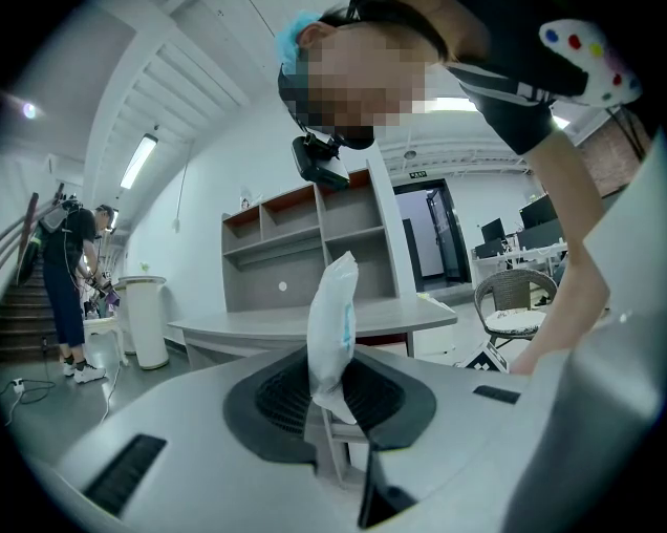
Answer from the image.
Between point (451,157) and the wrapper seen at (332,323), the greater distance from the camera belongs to point (451,157).
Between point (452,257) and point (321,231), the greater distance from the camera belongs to point (452,257).
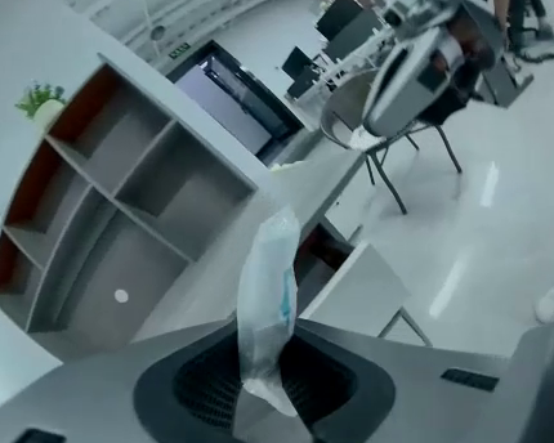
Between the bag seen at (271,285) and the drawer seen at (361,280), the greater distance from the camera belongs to the drawer.
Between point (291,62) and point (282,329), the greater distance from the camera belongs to point (291,62).
